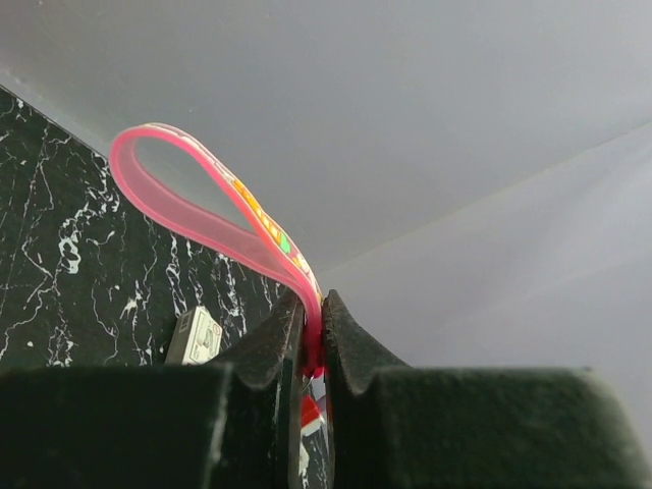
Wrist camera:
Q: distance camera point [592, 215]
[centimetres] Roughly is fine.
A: 76 centimetres
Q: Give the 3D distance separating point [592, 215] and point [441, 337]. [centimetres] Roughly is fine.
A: 37 centimetres
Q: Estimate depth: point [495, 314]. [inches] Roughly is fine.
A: 30 inches
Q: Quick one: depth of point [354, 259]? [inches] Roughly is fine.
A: 38 inches
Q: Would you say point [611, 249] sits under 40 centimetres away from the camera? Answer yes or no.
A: no
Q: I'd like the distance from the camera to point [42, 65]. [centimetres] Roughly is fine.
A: 46 centimetres
